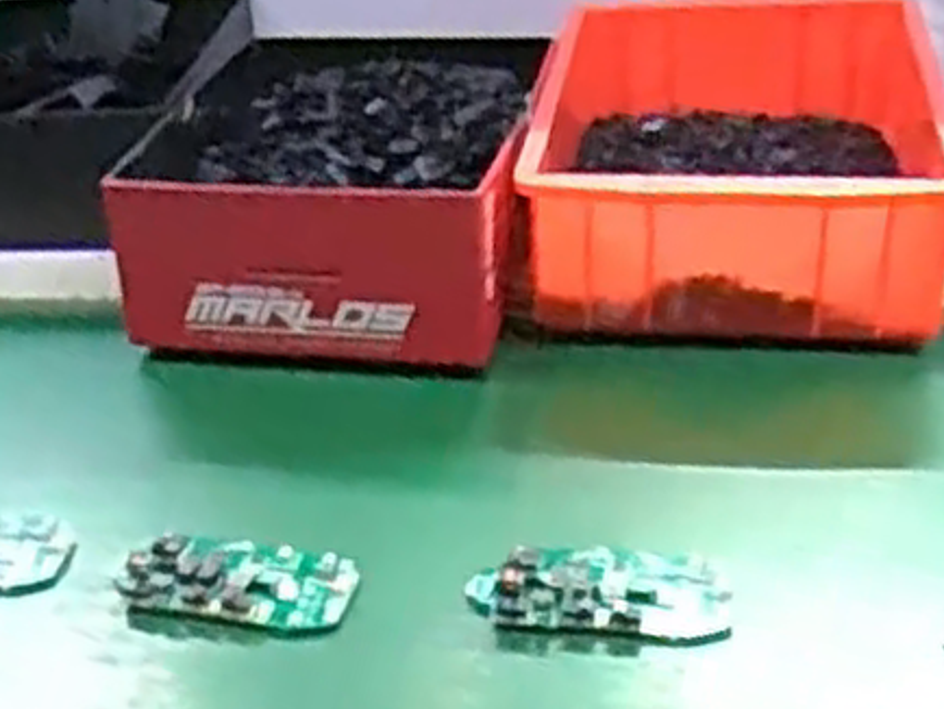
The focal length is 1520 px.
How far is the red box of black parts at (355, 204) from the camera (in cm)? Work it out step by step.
Edge pixels: (102, 204), (516, 204)
Real span ~ 22.1 cm
Span in pixels = 516 - 102 = 414 px
Distance from the camera = focal length * real span / span in pixels = 1520 * 22.1 / 414 = 81.1 cm
